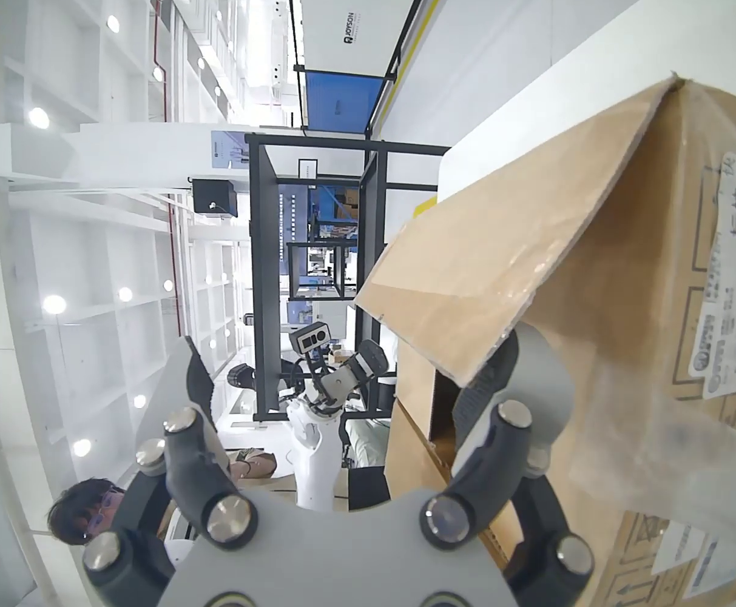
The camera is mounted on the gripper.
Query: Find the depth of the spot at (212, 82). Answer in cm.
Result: 463.0 cm
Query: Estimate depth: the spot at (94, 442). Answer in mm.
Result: 3559 mm
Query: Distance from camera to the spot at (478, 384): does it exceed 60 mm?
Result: Yes
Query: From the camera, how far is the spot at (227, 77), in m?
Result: 4.473 m
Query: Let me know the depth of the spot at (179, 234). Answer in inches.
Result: 186.8 in
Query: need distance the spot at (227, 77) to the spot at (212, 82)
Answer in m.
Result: 0.395 m
